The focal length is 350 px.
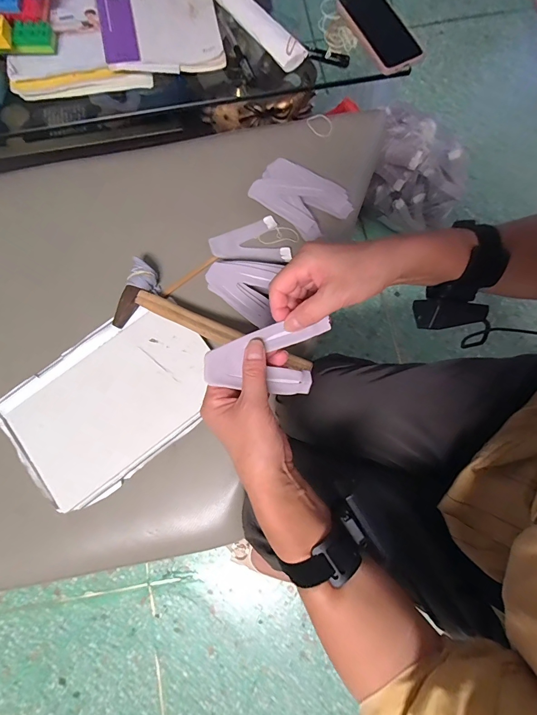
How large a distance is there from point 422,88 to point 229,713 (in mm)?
1699

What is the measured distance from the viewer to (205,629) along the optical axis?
76.5 cm

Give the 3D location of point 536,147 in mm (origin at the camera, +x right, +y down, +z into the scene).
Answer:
(805, -631, 1057)

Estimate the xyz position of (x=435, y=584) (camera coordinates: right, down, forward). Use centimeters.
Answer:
(18.8, 25.5, 39.5)

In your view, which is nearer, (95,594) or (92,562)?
(92,562)

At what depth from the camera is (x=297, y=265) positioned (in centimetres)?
30.0

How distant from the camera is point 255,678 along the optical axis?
74.3 cm

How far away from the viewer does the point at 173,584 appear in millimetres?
786

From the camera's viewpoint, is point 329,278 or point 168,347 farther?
point 168,347

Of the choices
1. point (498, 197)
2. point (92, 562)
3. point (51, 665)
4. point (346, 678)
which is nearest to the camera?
point (346, 678)

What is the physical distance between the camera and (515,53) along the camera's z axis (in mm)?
1131

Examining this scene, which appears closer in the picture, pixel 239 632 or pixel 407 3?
pixel 239 632

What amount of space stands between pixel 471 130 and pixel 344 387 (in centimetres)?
105.9

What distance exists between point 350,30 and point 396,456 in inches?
25.57

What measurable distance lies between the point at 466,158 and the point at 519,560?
1120 mm

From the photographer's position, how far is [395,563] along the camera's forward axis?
0.416 m

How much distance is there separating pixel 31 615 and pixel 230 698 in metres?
0.467

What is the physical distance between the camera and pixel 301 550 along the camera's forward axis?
0.278 m

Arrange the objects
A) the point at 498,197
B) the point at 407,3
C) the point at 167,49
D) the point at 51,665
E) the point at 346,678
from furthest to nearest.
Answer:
the point at 407,3, the point at 498,197, the point at 51,665, the point at 167,49, the point at 346,678

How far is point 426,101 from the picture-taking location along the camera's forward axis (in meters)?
1.070

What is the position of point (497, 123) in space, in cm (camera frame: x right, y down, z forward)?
(69.3, -70.7, 106.3)

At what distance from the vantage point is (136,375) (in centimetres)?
51.0

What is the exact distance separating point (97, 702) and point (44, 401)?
0.702 metres
